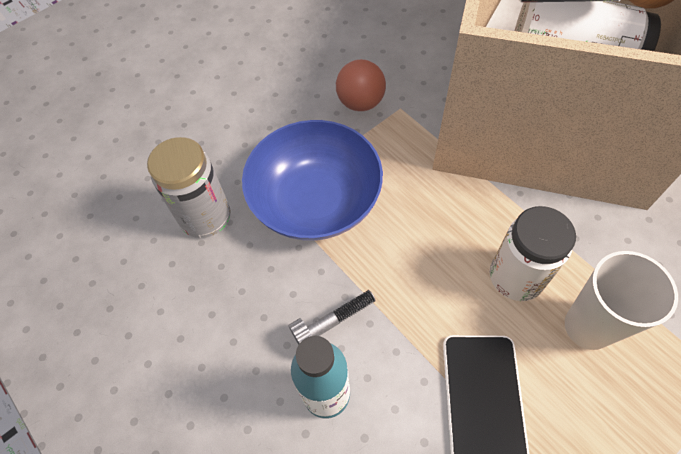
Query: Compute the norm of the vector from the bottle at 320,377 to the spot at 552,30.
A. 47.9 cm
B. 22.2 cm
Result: A
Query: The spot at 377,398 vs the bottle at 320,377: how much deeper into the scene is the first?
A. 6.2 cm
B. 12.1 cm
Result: B
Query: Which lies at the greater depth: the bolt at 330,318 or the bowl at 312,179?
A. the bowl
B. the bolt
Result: A
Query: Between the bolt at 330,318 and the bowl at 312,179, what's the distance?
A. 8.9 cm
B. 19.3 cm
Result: B
